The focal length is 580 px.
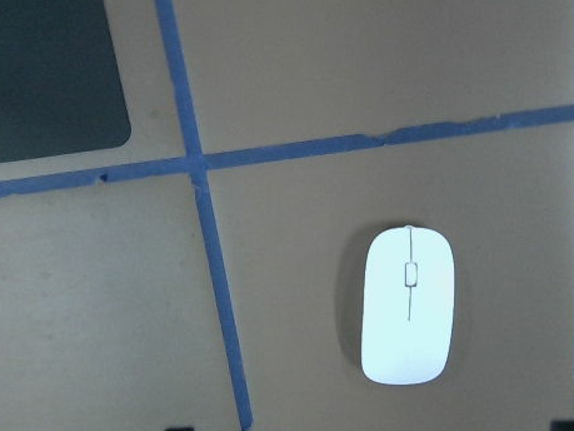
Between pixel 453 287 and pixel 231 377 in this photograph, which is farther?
pixel 231 377

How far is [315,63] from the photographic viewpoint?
1.128ft

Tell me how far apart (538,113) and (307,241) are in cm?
16.4

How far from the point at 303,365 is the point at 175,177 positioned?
15.6 centimetres

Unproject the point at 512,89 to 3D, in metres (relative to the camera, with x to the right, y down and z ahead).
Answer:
(0.136, -0.076, 0.344)

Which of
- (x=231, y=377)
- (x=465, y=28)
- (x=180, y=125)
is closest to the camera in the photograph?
(x=465, y=28)

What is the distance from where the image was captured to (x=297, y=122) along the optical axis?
0.355m

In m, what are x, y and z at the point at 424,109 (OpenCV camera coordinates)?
(0.083, -0.064, 0.349)

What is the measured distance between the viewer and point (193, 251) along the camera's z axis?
38.2 centimetres

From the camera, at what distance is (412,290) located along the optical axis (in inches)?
14.89

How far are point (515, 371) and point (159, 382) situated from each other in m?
0.252

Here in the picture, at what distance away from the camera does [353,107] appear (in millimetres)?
351

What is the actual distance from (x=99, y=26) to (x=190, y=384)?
23.9 centimetres

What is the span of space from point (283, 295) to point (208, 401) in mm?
99

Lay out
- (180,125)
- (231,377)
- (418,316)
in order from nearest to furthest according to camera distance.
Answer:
1. (180,125)
2. (418,316)
3. (231,377)

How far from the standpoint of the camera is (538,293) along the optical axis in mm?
383

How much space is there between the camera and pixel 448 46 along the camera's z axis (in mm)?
338

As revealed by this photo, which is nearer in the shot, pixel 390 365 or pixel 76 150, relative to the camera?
pixel 76 150

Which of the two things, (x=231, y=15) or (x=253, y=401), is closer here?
(x=231, y=15)

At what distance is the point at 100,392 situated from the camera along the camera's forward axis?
41.7 cm

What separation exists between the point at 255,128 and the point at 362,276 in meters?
0.119

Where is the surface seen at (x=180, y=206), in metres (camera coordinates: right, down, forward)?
(-0.067, -0.006, 0.373)

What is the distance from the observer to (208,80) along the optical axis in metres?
0.349
